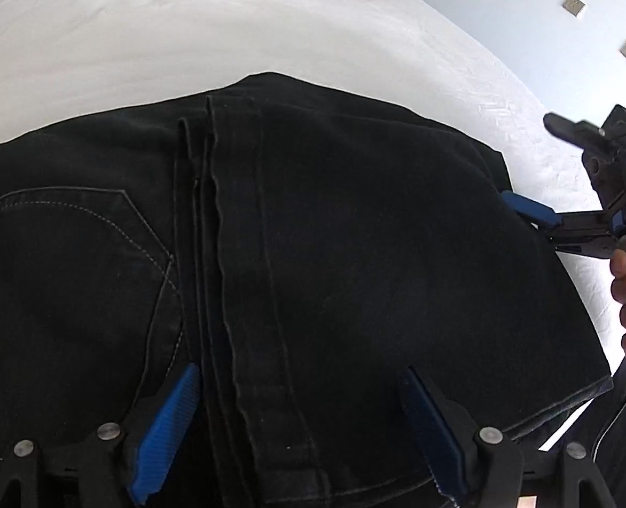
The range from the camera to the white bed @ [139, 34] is 24.1 cm.
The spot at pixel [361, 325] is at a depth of 13.3 cm.
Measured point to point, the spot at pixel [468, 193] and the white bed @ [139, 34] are 32.8 cm apart.
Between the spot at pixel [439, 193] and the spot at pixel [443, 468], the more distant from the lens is the spot at pixel [439, 193].
